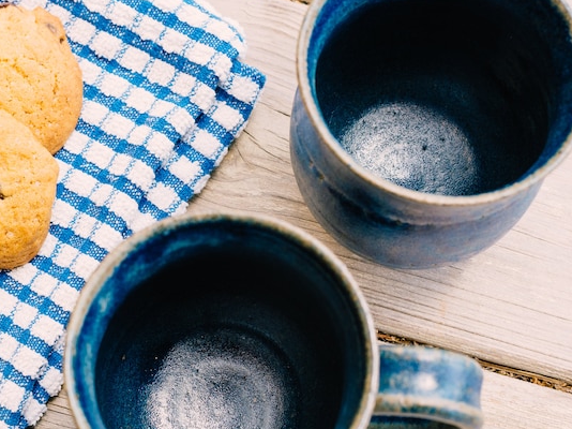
How far are the blue ceramic mug near (244, 371) and the mug handle near (425, 395) from each other? Use centimeters.

9.9 cm

Quick one: the blue ceramic mug near (244, 371) or the mug handle near (425, 395), which is farther out from the camera?

The blue ceramic mug

